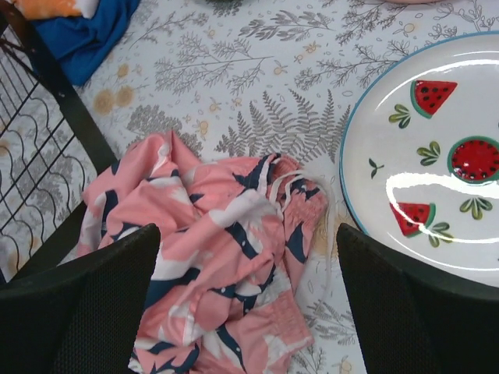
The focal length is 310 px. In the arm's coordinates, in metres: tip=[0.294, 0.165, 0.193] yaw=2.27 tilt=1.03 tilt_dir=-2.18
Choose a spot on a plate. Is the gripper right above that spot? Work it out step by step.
Plate: at (419, 157)
Going straight down, the gripper lands at: (311, 226)
Gap right in the image ≈ 0.095 m
Gap up in the image ≈ 0.060 m
Image right, in the arm's axes = (cos(yaw), sin(yaw)) = (cos(2.27), sin(2.27)) = (-0.644, 0.765)
Image up, in the arm's axes = (-sin(yaw), cos(yaw)) = (-0.765, -0.644)
Move = gap right · image right + gap up · image up = 0.095 · (-0.644, 0.765) + 0.060 · (-0.765, -0.644) = (-0.107, 0.034) m
New position = tip + move = (0.294, 0.165) + (-0.107, 0.034) = (0.187, 0.199) m
Length of the move = √((-0.107)² + 0.034²) = 0.112 m
Lined up (within 0.02 m)? 0.112 ≥ 0.02, so no
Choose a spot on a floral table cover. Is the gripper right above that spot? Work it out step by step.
Floral table cover: at (250, 77)
Going straight down, the gripper lands at: (311, 226)
Gap right in the image ≈ -0.073 m
Gap up in the image ≈ 0.171 m
Image right, in the arm's axes = (cos(yaw), sin(yaw)) = (cos(2.27), sin(2.27)) = (-0.644, 0.765)
Image up, in the arm's axes = (-sin(yaw), cos(yaw)) = (-0.765, -0.644)
Move = gap right · image right + gap up · image up = -0.073 · (-0.644, 0.765) + 0.171 · (-0.765, -0.644) = (-0.084, -0.166) m
New position = tip + move = (0.294, 0.165) + (-0.084, -0.166) = (0.210, -0.001) m
Length of the move = √((-0.084)² + (-0.166)²) = 0.186 m
Lined up (within 0.02 m)? 0.186 ≥ 0.02, so no
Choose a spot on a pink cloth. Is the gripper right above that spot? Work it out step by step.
Pink cloth: at (222, 313)
Going straight down, the gripper lands at: (311, 226)
Gap right in the image ≈ -0.080 m
Gap up in the image ≈ -0.083 m
Image right, in the arm's axes = (cos(yaw), sin(yaw)) = (cos(2.27), sin(2.27)) = (-0.644, 0.765)
Image up, in the arm's axes = (-sin(yaw), cos(yaw)) = (-0.765, -0.644)
Move = gap right · image right + gap up · image up = -0.080 · (-0.644, 0.765) + (-0.083) · (-0.765, -0.644) = (0.115, -0.008) m
New position = tip + move = (0.294, 0.165) + (0.115, -0.008) = (0.409, 0.157) m
Length of the move = √(0.115² + (-0.008)²) = 0.115 m
Lined up (within 0.02 m)? 0.115 ≥ 0.02, so no
